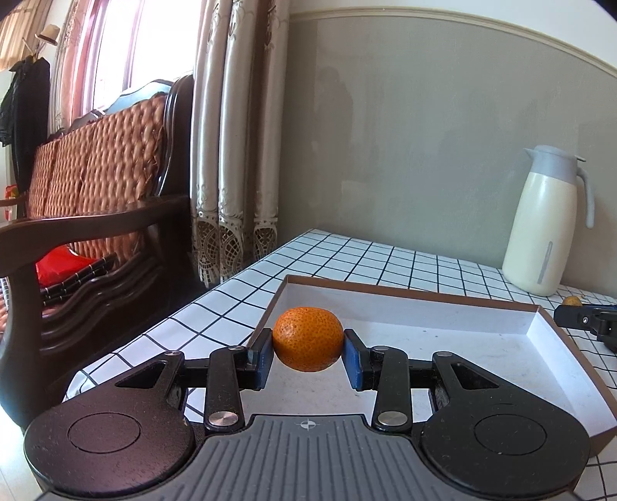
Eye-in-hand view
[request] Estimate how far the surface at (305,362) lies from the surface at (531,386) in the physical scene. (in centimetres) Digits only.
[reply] 26.4
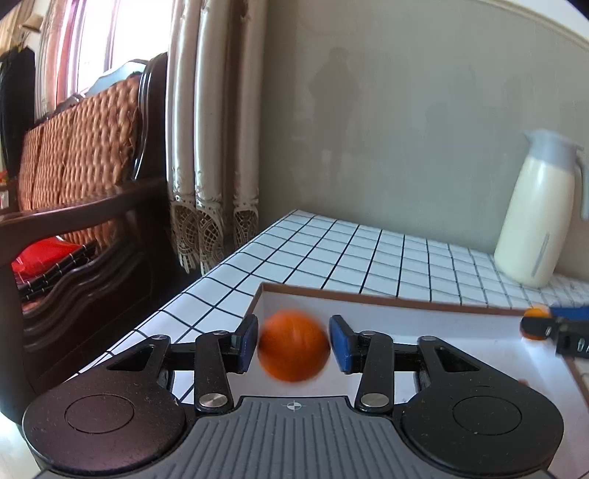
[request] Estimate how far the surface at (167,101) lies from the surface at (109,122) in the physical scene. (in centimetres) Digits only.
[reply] 24.9
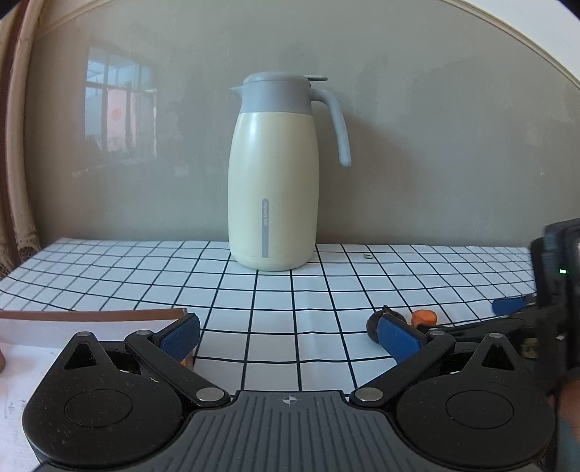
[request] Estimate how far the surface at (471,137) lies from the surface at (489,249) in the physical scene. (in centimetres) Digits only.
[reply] 25.3
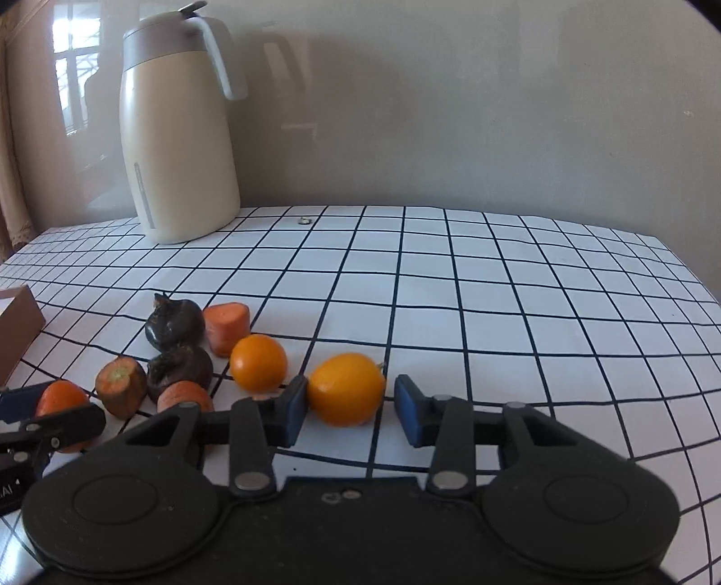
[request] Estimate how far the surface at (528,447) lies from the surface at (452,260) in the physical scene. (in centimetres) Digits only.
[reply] 23.9
